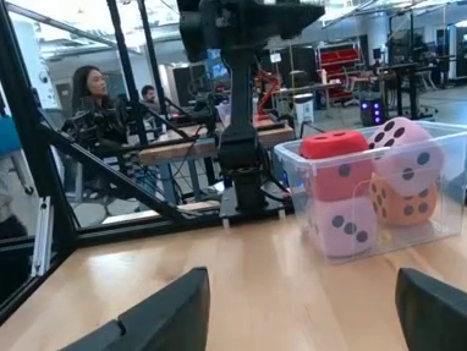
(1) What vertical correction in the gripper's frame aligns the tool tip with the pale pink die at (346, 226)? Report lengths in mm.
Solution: The gripper should go 144 mm down.
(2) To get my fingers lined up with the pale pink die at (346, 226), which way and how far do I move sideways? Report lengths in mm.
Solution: It comes to 91 mm to the right.
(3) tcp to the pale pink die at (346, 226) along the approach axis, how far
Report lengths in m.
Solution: Approximately 0.400 m.
